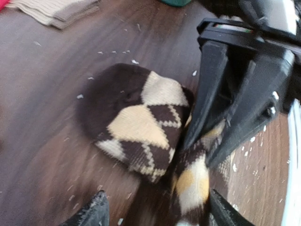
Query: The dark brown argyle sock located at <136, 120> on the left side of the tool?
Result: Yes
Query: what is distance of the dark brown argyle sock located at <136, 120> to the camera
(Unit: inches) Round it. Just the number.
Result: 4
